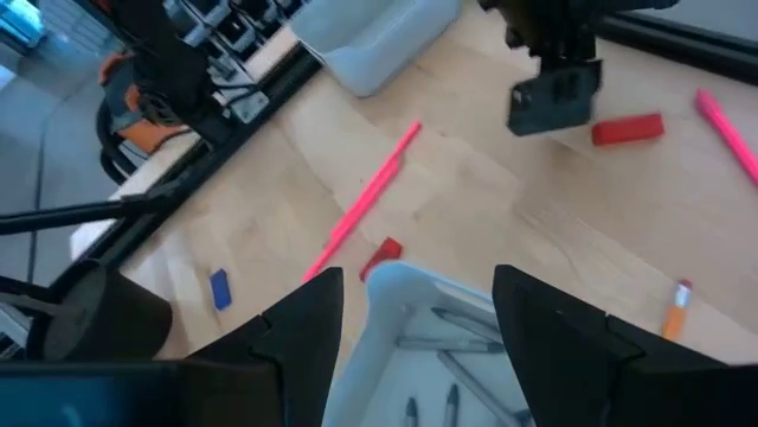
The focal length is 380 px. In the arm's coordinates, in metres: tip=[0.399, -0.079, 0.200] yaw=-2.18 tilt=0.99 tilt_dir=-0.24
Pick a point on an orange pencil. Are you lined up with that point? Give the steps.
Orange pencil: pixel (675, 311)
Going straight down, the gripper lands at: (536, 375)
Gap right in the image ~ 0.092 m
Gap up in the image ~ 0.032 m
Image right, in the arm's axes = (cos(yaw), sin(yaw)) = (cos(-2.18), sin(-2.18)) = (-0.572, -0.820)
Image up, in the arm's axes = (-sin(yaw), cos(yaw)) = (0.820, -0.572)
Move = gap right * image right + gap up * image up = 0.092 * (-0.572, -0.820) + 0.032 * (0.820, -0.572) = (-0.026, -0.094) m
Goal = tip + move = (0.399, -0.079) + (-0.026, -0.094) = (0.373, -0.173) m
Distance to move = sqrt((-0.026)**2 + (-0.094)**2) = 0.098 m
Lined up (within 0.02 m)? 0.098 >= 0.02, so no
